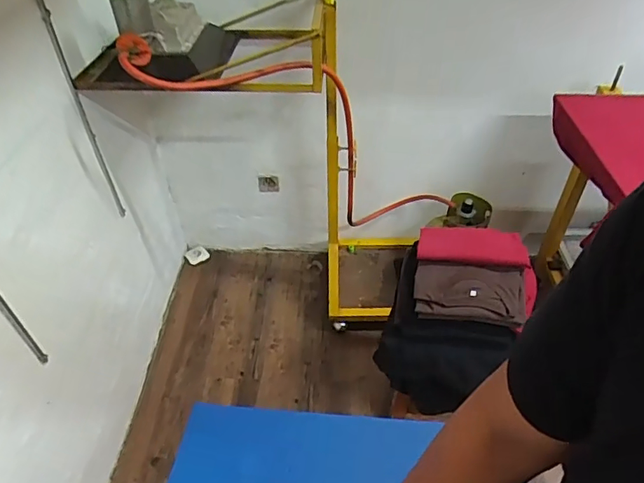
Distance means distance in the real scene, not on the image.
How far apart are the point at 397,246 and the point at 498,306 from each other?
91.1cm

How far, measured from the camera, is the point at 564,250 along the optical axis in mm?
1816

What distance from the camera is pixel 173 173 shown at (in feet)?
6.05

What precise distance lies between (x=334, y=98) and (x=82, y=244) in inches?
29.91

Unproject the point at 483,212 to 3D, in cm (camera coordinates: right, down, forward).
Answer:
(55.5, -9.9, 165.4)

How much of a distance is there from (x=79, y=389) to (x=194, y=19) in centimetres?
97.4

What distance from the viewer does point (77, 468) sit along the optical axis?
4.283 feet

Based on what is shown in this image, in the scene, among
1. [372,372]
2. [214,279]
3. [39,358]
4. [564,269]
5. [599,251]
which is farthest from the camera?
[214,279]

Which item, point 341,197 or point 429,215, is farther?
point 429,215

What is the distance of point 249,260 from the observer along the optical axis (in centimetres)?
210.3

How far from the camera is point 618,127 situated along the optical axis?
4.542 ft

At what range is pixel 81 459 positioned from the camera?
131.2 cm

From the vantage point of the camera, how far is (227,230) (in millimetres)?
2049

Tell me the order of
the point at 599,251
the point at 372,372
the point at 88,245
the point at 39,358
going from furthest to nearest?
the point at 372,372 → the point at 88,245 → the point at 39,358 → the point at 599,251

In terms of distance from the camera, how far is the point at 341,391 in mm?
1609

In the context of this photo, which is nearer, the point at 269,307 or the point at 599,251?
the point at 599,251

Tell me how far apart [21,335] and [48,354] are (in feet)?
0.30

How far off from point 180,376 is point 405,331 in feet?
2.89

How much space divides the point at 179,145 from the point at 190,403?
86.2 centimetres

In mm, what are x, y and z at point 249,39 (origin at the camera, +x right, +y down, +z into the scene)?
(-210, -593, 1457)

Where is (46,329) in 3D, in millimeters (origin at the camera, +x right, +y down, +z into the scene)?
(-610, 196, 1137)

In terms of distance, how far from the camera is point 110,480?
4.740ft

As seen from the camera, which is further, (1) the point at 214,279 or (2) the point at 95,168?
(1) the point at 214,279
